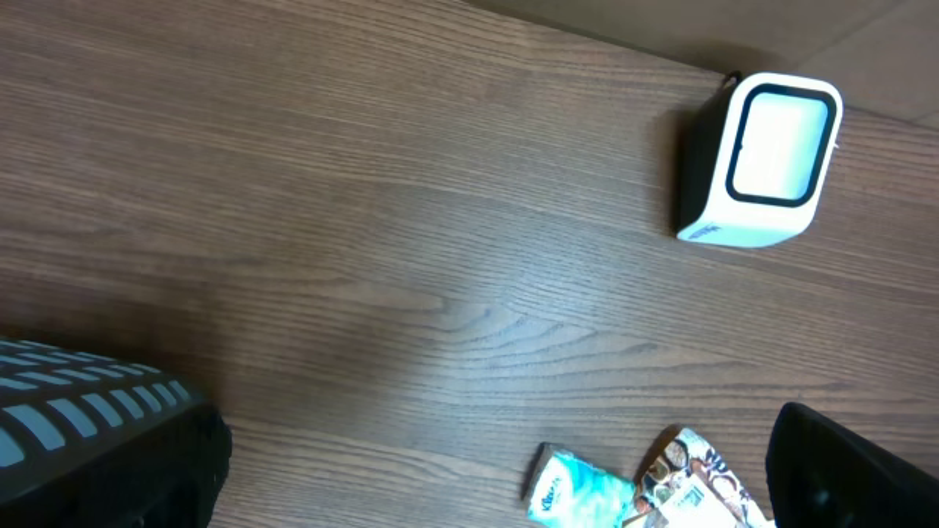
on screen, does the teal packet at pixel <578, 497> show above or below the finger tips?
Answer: below
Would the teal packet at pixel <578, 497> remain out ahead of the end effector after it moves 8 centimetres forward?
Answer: yes
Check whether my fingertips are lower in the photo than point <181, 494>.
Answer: no
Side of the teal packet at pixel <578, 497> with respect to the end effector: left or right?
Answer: right
